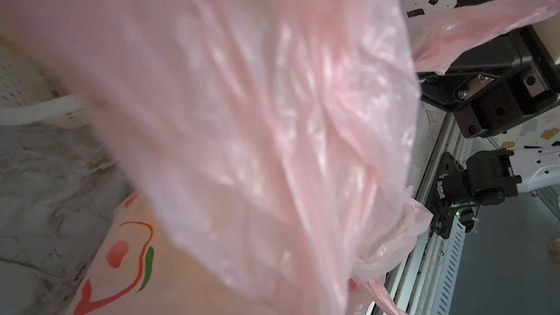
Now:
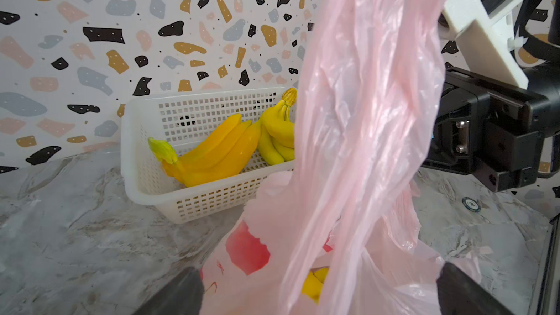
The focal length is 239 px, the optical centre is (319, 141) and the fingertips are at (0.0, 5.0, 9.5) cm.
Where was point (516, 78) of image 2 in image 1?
out of view
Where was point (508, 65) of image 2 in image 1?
out of view
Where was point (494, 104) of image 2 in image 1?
[524, 70]
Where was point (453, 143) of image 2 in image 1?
[458, 88]
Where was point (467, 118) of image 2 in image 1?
[496, 77]
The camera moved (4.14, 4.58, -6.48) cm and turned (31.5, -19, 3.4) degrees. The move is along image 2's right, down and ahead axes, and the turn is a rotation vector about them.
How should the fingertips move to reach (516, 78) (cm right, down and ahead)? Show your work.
Match in image 1: out of view, so can't triangulate
Estimated depth ≈ 16.6 cm
Right of the camera ≈ 13.7 cm
Down from the camera ≈ -4.1 cm
From the fingertips = (right, down, depth) - fingertips = (13.7, -4.1, 16.6) - (0.0, 5.0, 9.5) = (13.7, -9.1, 7.1) cm
Between the fingers? no
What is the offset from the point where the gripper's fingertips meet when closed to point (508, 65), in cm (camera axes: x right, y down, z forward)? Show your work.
Match in image 1: out of view, so can't triangulate
Estimated depth ≈ 16.3 cm
Right of the camera ≈ 12.9 cm
Down from the camera ≈ -4.9 cm
From the fingertips = (right, down, depth) - fingertips = (12.9, -4.9, 16.3) - (0.0, 5.0, 9.5) = (12.9, -9.9, 6.8) cm
Between the fingers? no
